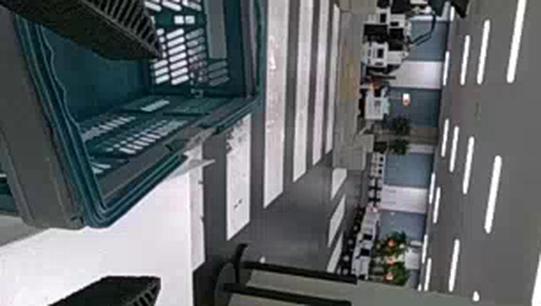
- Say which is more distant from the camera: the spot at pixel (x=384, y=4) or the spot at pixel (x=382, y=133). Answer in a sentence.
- The spot at pixel (x=382, y=133) lies farther out.
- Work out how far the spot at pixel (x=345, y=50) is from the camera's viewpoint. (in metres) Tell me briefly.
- Approximately 6.60 m.
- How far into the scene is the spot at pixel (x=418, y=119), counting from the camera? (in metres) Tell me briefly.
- 12.27 m.
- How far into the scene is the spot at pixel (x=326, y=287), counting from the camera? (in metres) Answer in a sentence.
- It's 3.06 m away.
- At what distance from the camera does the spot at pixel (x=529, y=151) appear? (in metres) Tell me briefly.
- Approximately 4.43 m.
